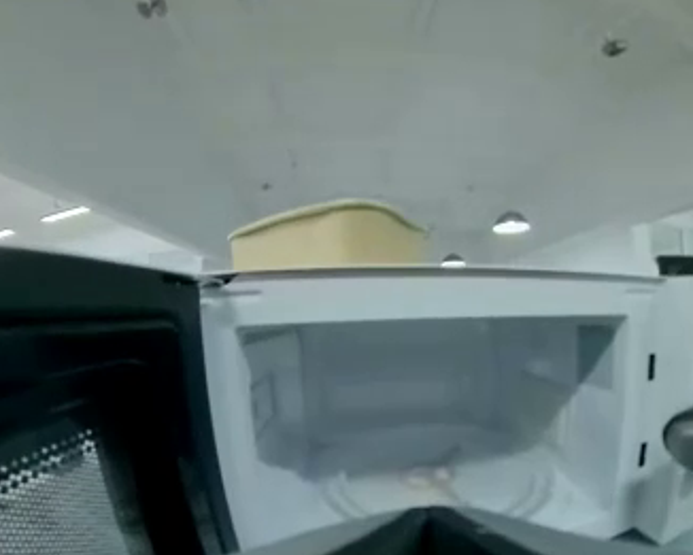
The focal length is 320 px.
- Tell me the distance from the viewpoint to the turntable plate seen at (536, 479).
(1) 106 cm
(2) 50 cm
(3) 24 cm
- (3)
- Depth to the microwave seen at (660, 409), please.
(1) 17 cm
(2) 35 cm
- (1)
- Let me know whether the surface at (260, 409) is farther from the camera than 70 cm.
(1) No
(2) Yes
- (1)
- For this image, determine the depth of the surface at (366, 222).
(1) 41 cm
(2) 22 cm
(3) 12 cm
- (2)
